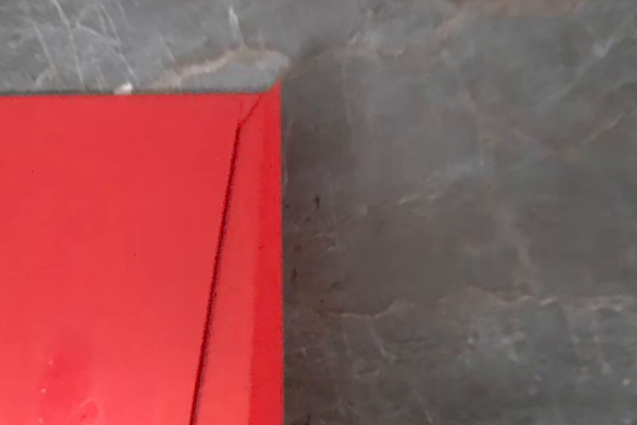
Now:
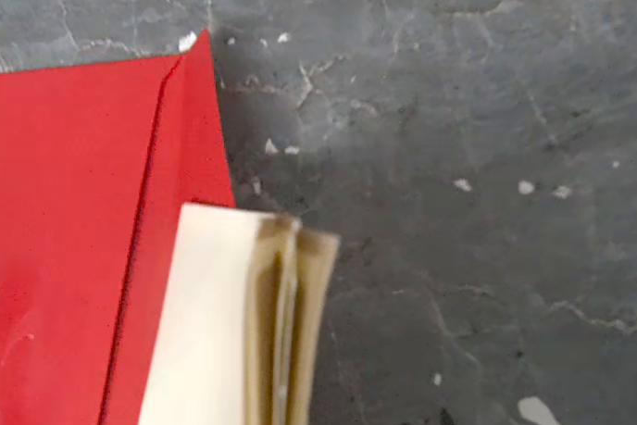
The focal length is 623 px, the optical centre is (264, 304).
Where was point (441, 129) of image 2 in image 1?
out of view
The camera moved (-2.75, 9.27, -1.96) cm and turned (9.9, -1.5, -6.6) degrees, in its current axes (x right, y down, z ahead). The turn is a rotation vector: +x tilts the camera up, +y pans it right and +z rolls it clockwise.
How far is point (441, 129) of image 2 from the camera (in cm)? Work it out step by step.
Same point in image 1: out of view, so can't triangulate
Depth by eye ≈ 14.7 cm
